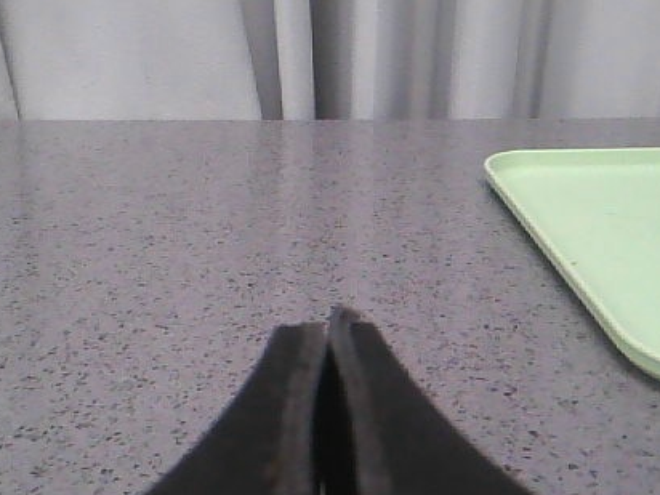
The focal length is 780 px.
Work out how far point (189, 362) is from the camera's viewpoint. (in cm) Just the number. 30
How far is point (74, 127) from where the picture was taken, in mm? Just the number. 615
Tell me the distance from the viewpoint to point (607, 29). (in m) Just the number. 0.64
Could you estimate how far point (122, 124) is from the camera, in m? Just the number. 0.63
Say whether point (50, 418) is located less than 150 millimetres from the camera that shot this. nope
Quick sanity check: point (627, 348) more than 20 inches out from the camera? nope
